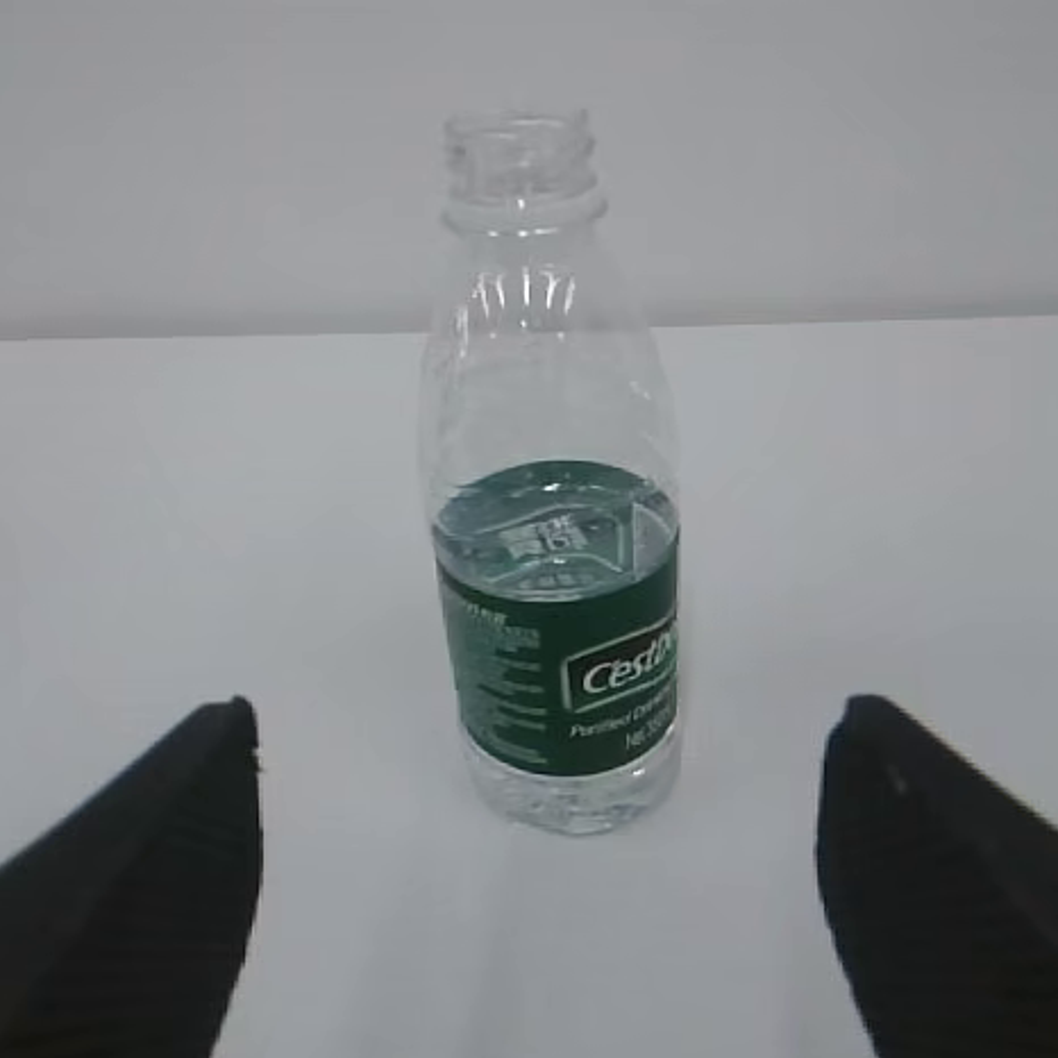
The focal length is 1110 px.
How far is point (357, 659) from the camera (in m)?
0.352
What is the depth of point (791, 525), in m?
0.390
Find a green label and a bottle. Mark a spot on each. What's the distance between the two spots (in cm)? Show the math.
Green label: at (564, 682), depth ≈ 25.2 cm
Bottle: at (548, 430), depth ≈ 23.4 cm
Gap in the image plane ≈ 5.6 cm
Depth gap = 25.2 - 23.4 = 1.8 cm
Distance = sqrt(gap in the image plane^2 + depth gap^2) = sqrt(5.6^2 + 1.8^2) = 5.9 cm
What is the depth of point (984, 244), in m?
0.490
